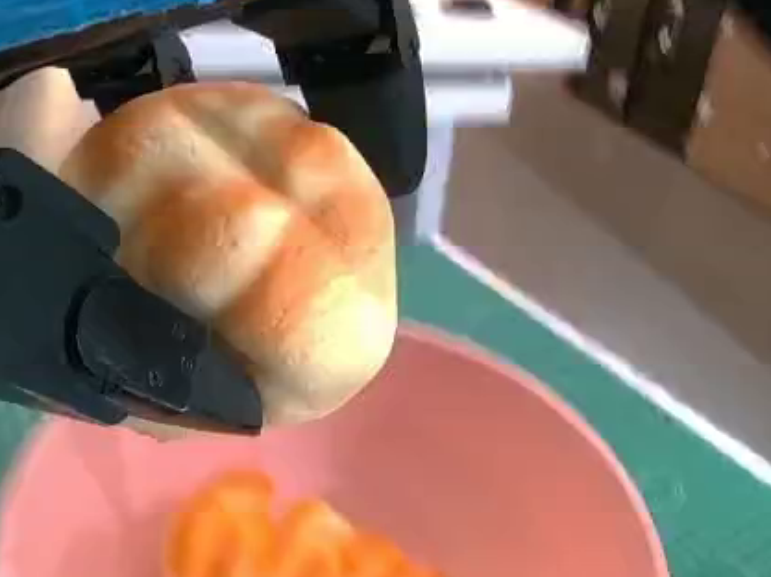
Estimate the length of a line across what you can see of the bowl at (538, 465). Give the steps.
True size ≈ 20.4 cm
Edge pixels: (8, 476), (627, 476)
Size in the image = 627 − 8 = 619 px
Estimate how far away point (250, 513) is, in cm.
24.6
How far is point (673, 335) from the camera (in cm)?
171.0
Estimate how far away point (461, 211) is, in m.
2.240
